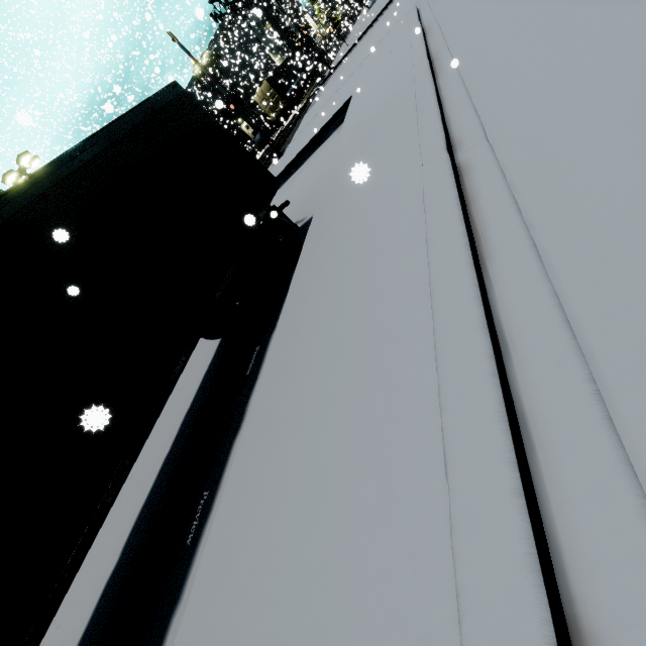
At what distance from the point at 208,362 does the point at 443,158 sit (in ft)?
21.9

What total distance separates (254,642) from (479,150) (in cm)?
497

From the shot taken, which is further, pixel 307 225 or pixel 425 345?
pixel 307 225

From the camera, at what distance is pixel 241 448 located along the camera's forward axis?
3.58 meters

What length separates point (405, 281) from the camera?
3.08 m

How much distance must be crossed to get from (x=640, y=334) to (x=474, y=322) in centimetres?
82

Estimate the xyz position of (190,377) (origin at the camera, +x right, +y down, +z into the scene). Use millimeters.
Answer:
(-3509, 1428, 8539)

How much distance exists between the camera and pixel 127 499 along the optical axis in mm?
6852

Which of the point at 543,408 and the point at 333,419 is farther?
the point at 333,419

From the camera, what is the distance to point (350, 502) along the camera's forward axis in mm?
2158

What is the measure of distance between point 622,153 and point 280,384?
143 inches

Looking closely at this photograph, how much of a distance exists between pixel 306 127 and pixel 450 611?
784 inches

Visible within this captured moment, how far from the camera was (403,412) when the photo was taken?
2256 millimetres

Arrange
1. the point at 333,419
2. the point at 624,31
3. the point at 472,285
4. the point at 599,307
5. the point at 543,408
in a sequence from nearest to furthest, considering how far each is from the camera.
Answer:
1. the point at 543,408
2. the point at 599,307
3. the point at 472,285
4. the point at 333,419
5. the point at 624,31

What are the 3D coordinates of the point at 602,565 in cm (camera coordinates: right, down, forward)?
(115, 100, 133)

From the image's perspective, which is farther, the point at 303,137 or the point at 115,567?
the point at 303,137

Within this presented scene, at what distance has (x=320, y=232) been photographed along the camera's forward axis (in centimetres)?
577

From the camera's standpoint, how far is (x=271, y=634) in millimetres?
2031

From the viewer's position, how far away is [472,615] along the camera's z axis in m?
1.36

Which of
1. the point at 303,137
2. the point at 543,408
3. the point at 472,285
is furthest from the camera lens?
the point at 303,137

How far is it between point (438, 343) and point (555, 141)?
2.42 meters

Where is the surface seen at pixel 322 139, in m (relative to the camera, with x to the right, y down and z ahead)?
(-0.02, -8.11, 14.30)

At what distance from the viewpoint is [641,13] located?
315cm
